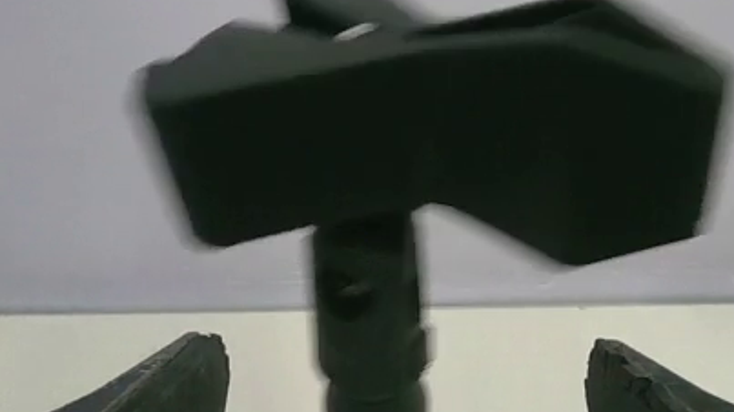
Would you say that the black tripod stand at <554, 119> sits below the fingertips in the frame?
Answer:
No
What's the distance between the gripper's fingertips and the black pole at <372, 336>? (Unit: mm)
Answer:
Approximately 10 mm
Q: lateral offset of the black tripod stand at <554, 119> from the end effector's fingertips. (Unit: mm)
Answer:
Right by 22 mm
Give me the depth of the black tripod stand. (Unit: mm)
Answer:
Approximately 103 mm
